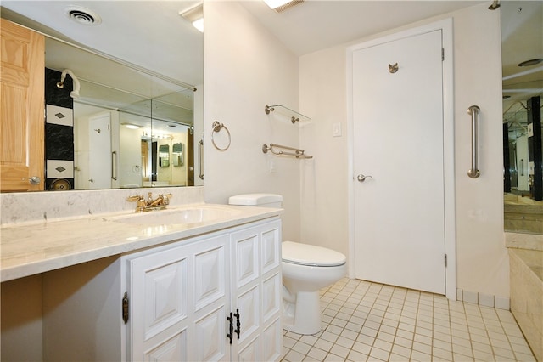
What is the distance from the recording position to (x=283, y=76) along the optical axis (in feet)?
7.68

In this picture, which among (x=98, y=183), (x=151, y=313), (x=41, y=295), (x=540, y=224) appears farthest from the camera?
(x=540, y=224)

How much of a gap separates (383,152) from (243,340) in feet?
5.94

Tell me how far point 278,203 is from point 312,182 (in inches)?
33.8

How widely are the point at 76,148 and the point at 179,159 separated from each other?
0.51 m

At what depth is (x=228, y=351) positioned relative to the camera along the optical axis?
902mm

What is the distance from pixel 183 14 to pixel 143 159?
87cm

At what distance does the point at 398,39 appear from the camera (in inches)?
82.4

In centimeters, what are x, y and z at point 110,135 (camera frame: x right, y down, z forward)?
(-69, -19, 108)

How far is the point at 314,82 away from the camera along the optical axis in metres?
2.49

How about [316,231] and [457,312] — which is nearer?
[457,312]

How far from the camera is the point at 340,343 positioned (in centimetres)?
140

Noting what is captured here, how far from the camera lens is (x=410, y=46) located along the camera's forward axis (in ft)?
6.72

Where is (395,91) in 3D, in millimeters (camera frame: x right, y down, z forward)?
(1040, -749, 2098)

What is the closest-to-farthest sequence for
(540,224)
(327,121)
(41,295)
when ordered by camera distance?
(41,295), (540,224), (327,121)

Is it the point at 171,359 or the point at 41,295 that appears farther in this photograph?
the point at 41,295

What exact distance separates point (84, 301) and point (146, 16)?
1.30 metres

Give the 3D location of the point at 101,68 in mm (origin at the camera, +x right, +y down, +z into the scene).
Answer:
(-716, -473, 1056)

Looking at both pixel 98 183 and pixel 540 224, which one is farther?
pixel 540 224

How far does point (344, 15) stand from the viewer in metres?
1.94

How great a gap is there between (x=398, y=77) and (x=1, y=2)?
7.67 ft

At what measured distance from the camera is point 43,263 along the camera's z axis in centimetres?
47

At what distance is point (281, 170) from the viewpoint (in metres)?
2.26
